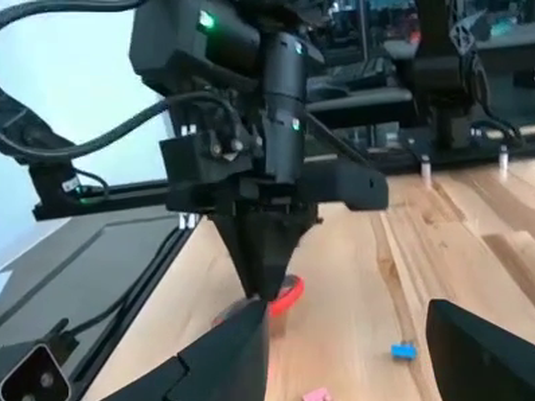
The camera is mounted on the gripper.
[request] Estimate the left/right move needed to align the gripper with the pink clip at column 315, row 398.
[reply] Close to 0.4 in left.
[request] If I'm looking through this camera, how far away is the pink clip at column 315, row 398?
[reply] Close to 10.1 in.
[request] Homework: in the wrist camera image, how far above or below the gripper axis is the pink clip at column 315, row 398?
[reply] Should be 4.8 in down.
